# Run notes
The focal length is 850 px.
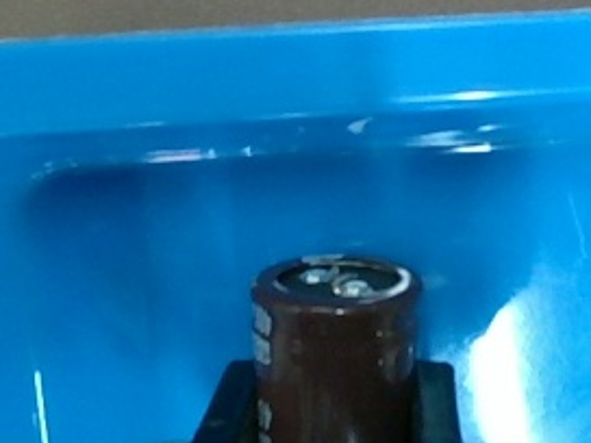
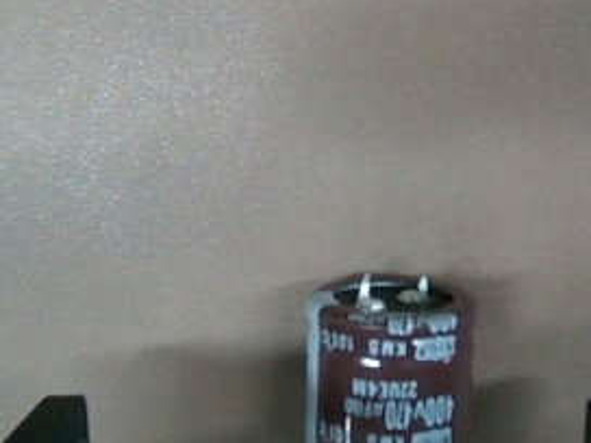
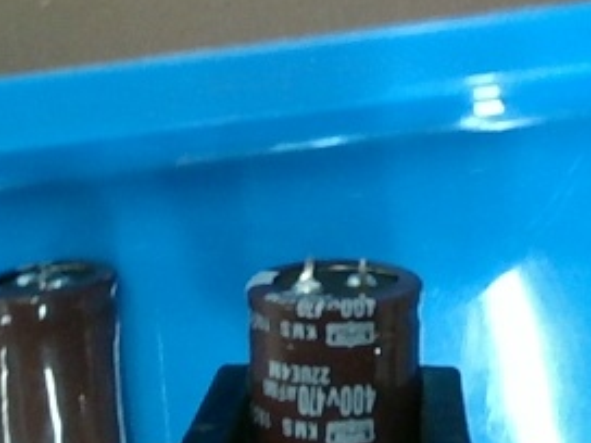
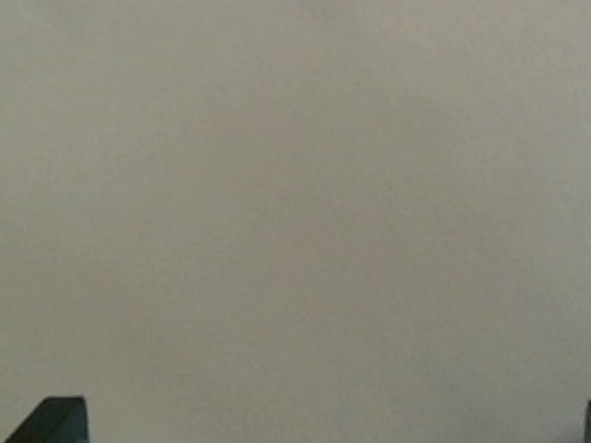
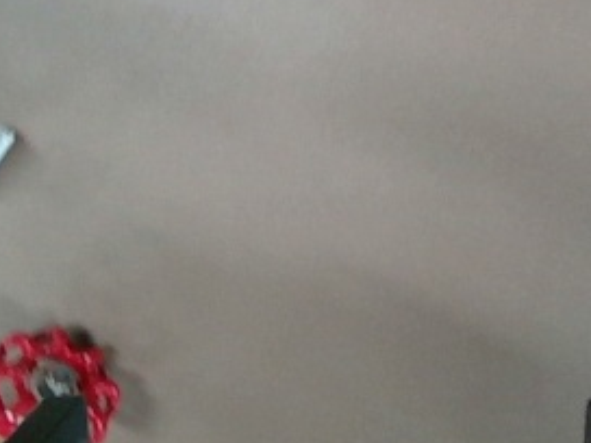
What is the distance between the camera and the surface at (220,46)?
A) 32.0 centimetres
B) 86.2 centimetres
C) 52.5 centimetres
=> A)
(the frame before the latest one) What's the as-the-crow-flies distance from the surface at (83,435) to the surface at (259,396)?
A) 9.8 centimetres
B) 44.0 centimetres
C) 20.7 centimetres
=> C)
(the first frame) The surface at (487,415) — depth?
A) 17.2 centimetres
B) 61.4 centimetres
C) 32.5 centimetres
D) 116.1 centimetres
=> A)
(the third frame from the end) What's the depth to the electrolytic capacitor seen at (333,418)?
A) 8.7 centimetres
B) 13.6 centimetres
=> B)
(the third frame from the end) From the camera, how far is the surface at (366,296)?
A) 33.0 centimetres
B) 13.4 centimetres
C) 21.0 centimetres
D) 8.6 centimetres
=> B)
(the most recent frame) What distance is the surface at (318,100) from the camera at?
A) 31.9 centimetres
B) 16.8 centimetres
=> A)
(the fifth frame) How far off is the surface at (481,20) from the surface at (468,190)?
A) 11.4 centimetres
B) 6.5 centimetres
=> B)
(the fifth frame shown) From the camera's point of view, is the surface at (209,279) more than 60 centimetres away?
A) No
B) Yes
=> A)
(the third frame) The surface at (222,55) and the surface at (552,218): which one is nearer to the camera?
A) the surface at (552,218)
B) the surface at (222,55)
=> B)
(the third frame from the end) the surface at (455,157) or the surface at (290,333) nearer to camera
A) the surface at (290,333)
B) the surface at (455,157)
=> A)
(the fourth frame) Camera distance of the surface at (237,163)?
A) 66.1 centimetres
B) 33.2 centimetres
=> B)
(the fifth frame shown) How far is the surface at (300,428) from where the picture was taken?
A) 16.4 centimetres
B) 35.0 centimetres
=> B)
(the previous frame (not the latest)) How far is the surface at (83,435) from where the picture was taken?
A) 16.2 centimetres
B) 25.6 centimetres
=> A)
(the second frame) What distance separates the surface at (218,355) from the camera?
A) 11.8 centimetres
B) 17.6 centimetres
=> B)
